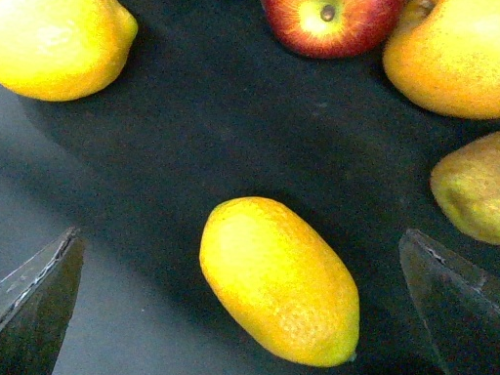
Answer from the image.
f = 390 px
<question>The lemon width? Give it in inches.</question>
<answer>2.0</answer>
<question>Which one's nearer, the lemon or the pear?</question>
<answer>lemon</answer>
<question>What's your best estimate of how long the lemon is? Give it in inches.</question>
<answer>3.4</answer>
